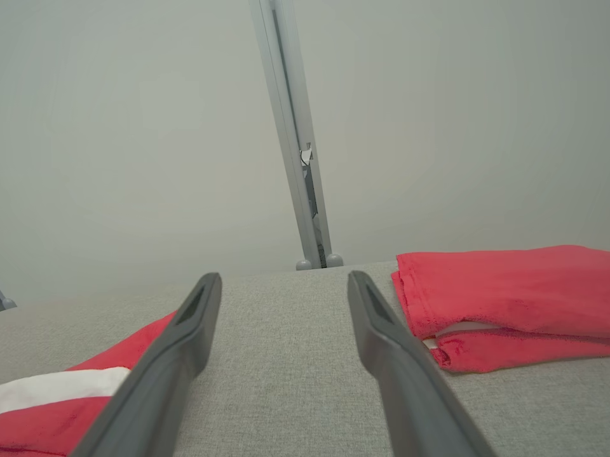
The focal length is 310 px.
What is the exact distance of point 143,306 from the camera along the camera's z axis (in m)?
0.430

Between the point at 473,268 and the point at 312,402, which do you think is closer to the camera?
the point at 312,402

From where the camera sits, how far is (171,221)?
2.437ft

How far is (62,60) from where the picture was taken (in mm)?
596

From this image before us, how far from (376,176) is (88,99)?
64.1 centimetres

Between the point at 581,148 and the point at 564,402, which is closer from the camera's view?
the point at 564,402

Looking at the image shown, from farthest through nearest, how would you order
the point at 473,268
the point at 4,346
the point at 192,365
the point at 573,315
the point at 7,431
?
1. the point at 4,346
2. the point at 473,268
3. the point at 573,315
4. the point at 7,431
5. the point at 192,365

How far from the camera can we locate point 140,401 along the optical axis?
60 millimetres

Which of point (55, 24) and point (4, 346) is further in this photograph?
point (55, 24)

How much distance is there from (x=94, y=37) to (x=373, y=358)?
780 mm

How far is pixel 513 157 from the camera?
64.1cm

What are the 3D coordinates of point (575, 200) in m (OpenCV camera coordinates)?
(0.552, -0.057, 0.668)

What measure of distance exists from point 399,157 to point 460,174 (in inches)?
5.09

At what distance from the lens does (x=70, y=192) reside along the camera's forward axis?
0.722m

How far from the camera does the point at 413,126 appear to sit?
633 mm

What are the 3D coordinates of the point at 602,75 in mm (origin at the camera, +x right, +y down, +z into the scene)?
(523, -269, 564)

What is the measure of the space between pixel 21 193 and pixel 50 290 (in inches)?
11.93

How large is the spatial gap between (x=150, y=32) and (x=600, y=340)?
0.776 m

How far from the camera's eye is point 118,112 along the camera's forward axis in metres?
0.641

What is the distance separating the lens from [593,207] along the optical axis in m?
0.670

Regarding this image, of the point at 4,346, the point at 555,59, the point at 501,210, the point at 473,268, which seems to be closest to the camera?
the point at 473,268

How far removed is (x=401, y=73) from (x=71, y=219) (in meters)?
0.836

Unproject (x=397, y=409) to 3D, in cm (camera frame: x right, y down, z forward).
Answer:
(2.0, 3.9, 6.8)
